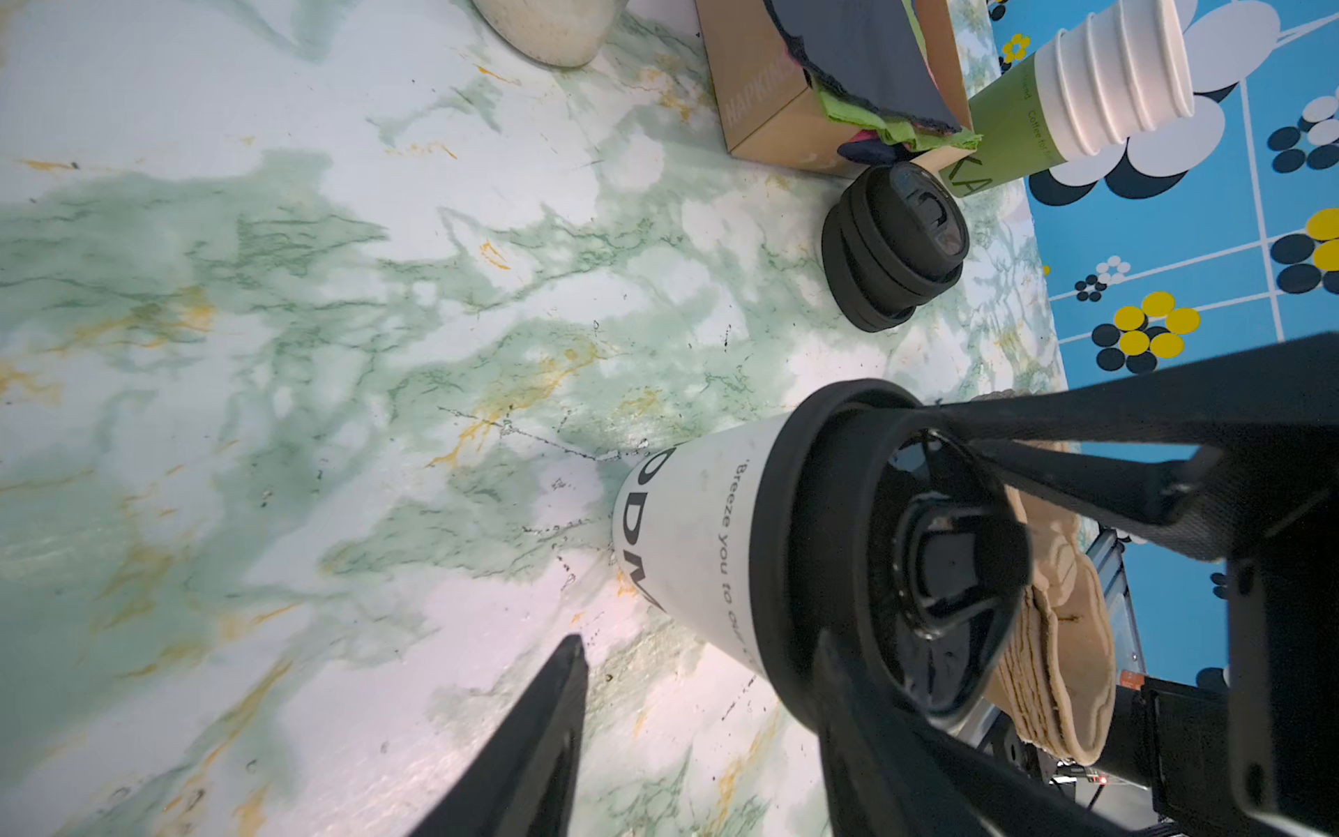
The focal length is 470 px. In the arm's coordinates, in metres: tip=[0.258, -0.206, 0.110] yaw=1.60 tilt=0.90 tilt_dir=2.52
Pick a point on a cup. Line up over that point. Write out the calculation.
Cup: pixel (1104, 85)
Spot straight below the gripper: (526, 586)
Offset right in the picture ≈ 0.311 m
Offset up in the picture ≈ 0.274 m
Picture right, in the arm's axes = (cos(yaw), sin(yaw)) = (cos(1.60), sin(1.60)) = (-0.029, 1.000)
Picture up, in the arm's axes = (-sin(yaw), cos(yaw)) = (-1.000, -0.029)
Move = offset right × picture right + offset up × picture up = 0.311 × (-0.029, 1.000) + 0.274 × (-1.000, -0.029) = (-0.283, 0.303) m
Target = tip + move = (0.258, -0.206) + (-0.283, 0.303) = (-0.025, 0.097) m
Distance to move = √((-0.283)² + 0.303²) = 0.415 m
Lined up before the move (within 0.02 m)? 0.415 ≥ 0.02, so no
